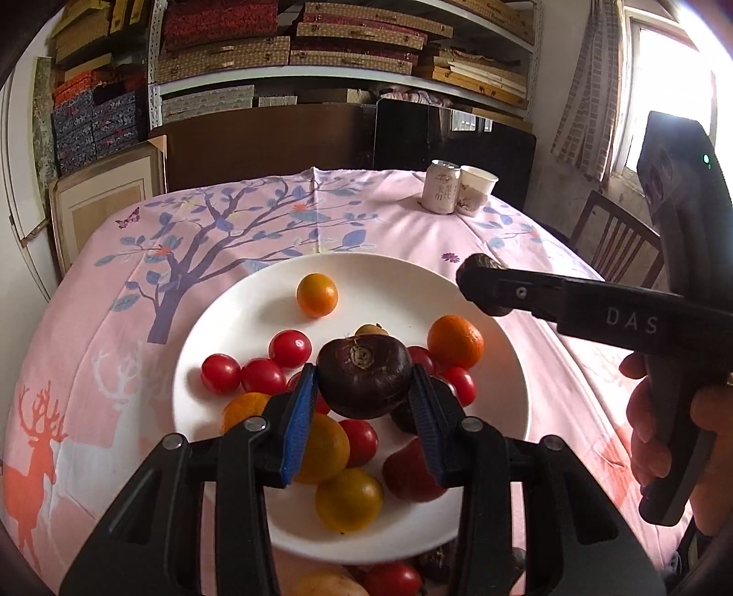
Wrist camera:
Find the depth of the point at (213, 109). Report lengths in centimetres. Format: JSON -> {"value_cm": 82.3}
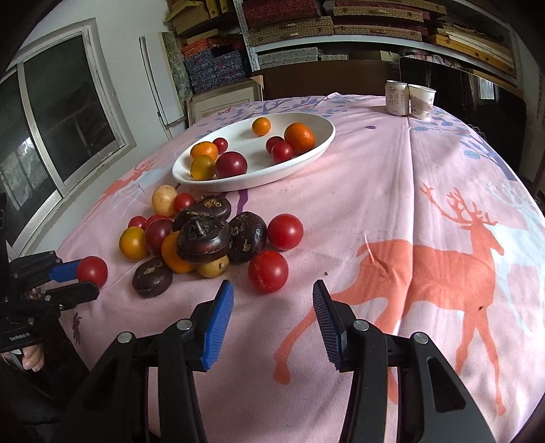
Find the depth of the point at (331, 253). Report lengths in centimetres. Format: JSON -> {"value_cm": 16.1}
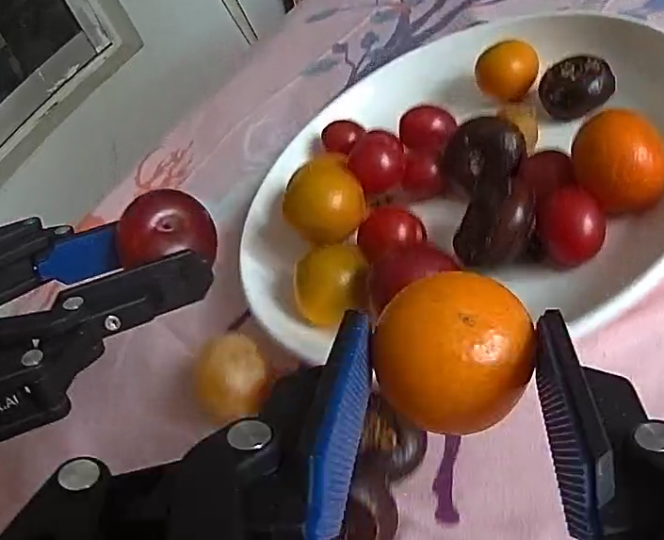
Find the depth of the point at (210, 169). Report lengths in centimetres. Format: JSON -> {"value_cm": 46.8}
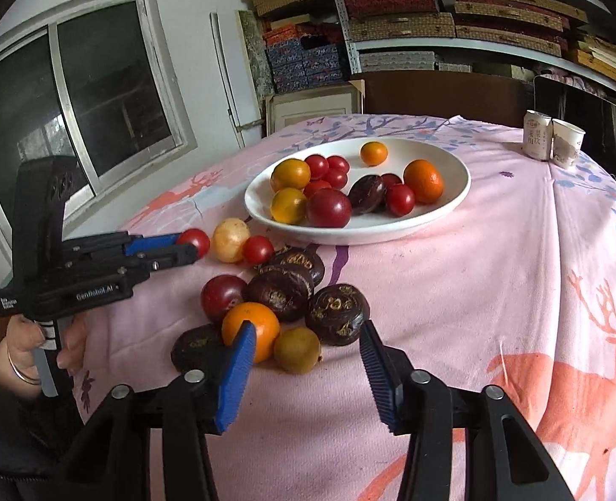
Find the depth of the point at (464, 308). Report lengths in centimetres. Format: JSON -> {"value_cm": 15.2}
